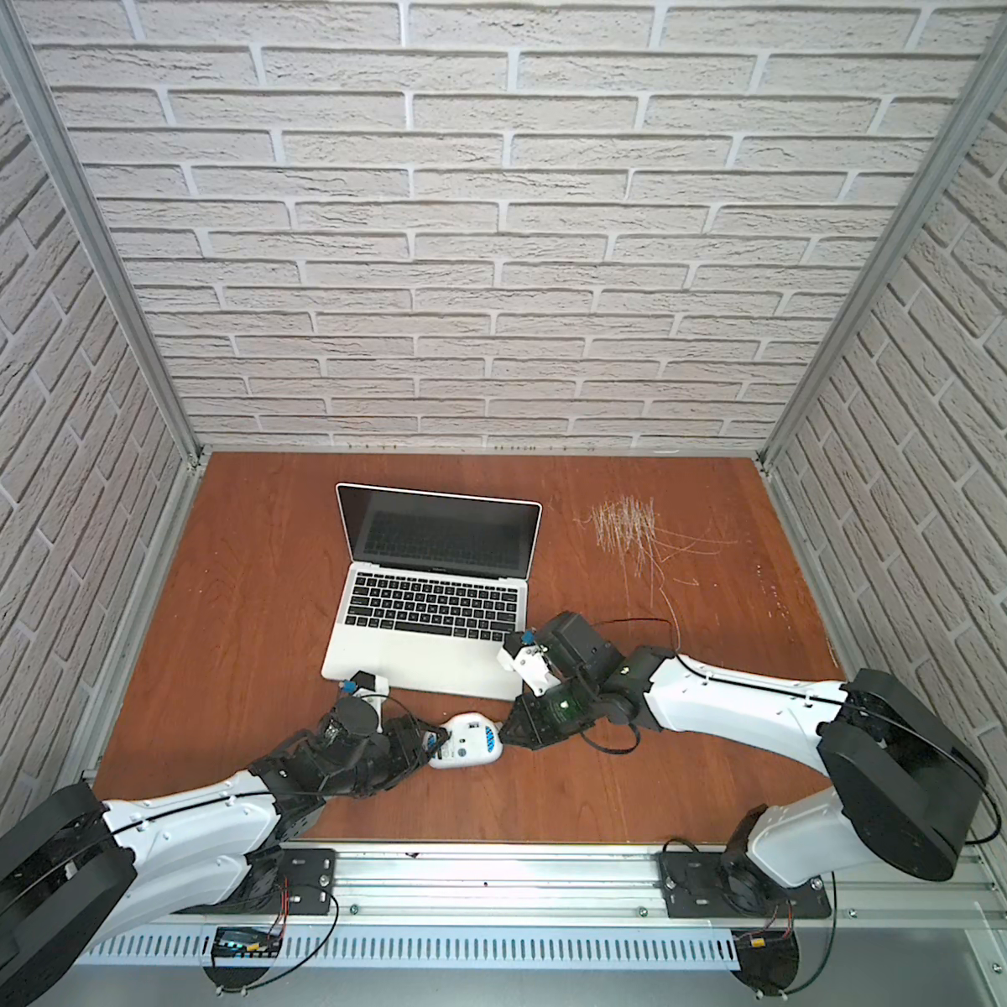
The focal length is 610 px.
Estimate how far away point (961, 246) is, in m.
0.81
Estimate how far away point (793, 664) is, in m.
0.96
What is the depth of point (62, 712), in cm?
87.1
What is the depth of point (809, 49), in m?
0.74
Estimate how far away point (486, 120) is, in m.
0.80
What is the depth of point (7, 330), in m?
0.74
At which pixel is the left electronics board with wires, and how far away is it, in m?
(228, 942), 0.737 m
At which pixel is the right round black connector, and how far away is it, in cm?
(769, 960), 71.2 cm
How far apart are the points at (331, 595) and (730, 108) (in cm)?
90.7
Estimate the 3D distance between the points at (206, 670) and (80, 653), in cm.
18.4
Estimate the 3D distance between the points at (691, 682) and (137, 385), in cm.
99.8
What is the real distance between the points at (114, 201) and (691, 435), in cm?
108.6
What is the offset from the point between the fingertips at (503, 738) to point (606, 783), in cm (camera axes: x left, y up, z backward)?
-14.1, -6.3, -0.2
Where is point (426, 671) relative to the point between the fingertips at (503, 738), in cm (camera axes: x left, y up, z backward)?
11.0, 6.3, -10.4
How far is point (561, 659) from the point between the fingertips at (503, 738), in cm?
19.5
